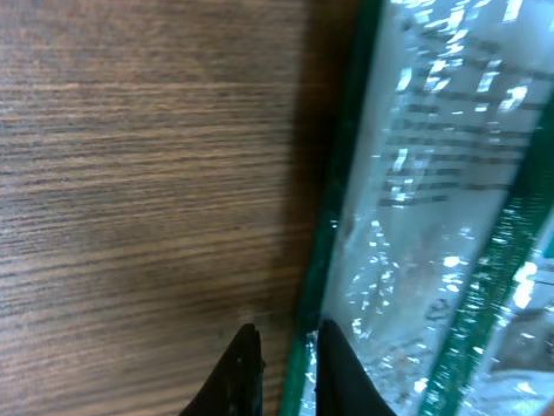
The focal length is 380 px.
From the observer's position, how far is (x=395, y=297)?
10.7cm

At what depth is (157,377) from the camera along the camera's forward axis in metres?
0.101

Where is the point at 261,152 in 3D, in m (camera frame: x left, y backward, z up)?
(0.003, -0.085, 0.012)

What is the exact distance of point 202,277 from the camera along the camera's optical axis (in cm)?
9.3

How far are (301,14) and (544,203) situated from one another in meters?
0.083

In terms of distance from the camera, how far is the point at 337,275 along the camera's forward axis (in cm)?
9.9

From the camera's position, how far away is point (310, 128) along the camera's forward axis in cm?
8.6

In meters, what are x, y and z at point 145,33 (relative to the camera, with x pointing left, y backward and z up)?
(0.023, -0.069, 0.031)

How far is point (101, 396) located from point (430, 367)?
0.100 m

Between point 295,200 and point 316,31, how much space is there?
0.124 ft

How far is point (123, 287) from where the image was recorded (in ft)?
0.287

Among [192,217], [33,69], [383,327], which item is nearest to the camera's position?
[33,69]

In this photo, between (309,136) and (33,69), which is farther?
(309,136)

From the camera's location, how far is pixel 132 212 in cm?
8.1

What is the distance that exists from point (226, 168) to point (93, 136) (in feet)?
0.087

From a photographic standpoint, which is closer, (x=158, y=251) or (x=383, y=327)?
(x=158, y=251)

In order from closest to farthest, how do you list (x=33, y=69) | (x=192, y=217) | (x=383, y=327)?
1. (x=33, y=69)
2. (x=192, y=217)
3. (x=383, y=327)

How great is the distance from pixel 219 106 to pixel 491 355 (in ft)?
0.390

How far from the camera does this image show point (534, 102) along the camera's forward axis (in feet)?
0.310

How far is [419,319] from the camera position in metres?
0.113

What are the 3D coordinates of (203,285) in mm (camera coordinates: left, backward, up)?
(18, -94, -19)

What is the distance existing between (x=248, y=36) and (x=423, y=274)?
0.078 m

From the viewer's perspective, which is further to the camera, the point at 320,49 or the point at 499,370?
the point at 499,370
